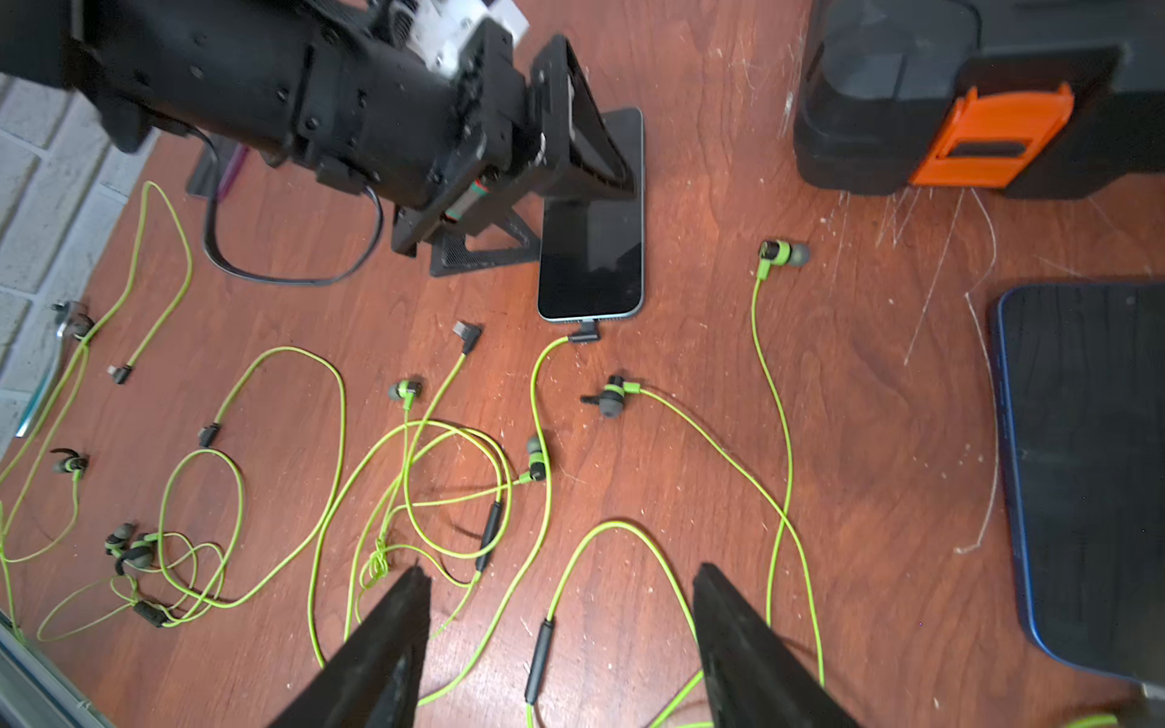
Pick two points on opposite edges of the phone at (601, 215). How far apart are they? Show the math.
Real size ≈ 6.9 cm
Edge pixels: (543, 215), (643, 215)
Size in the image = 643 − 543 = 100 px
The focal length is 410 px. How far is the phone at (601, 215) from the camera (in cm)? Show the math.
Distance from the camera = focal length × real size ÷ size in the image = 410 × 6.9 ÷ 100 = 28.3 cm
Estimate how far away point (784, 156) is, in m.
0.245
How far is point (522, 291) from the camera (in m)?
0.284
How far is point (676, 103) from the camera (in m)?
0.282
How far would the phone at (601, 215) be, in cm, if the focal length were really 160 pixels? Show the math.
Distance from the camera = focal length × real size ÷ size in the image = 160 × 6.9 ÷ 100 = 11.0 cm
